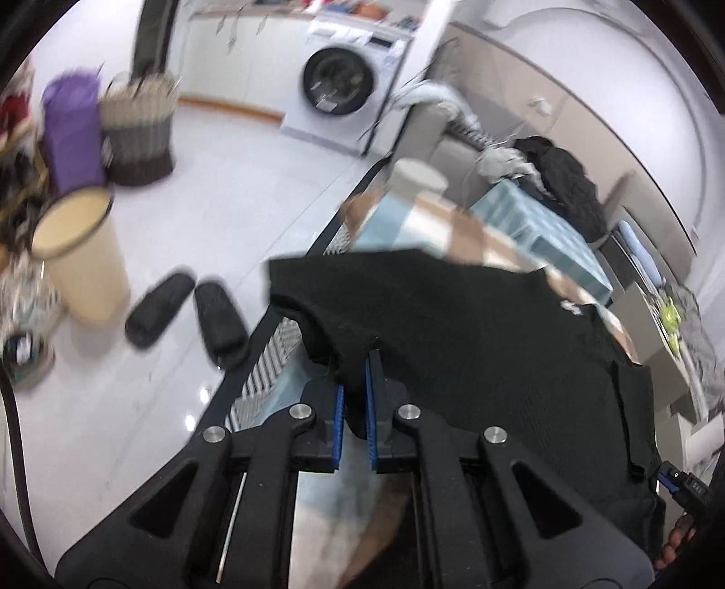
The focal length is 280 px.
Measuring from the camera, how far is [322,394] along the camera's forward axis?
0.09 m

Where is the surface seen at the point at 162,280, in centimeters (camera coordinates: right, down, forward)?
(-62.8, -2.2, 76.7)

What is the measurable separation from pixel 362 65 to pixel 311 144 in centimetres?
72.1

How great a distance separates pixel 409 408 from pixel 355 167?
1.94 m

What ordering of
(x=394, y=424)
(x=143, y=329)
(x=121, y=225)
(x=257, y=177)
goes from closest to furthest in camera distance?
(x=394, y=424) → (x=143, y=329) → (x=121, y=225) → (x=257, y=177)

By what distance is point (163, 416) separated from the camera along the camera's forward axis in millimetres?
549

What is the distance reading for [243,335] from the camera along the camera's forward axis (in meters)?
0.75

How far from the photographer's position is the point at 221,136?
1644mm

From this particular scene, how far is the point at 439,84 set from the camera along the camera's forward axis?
1376 mm

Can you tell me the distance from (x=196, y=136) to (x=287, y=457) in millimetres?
2194

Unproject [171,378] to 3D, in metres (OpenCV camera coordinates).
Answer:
(-0.501, 0.251, 0.623)

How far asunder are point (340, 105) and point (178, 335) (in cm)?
173.2

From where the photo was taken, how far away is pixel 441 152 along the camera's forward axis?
1.50 metres

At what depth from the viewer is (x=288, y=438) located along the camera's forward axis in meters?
0.07

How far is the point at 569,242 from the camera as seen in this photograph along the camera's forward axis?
113.4 centimetres

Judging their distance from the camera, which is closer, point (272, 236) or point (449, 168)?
point (272, 236)

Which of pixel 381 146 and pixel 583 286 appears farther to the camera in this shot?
pixel 381 146
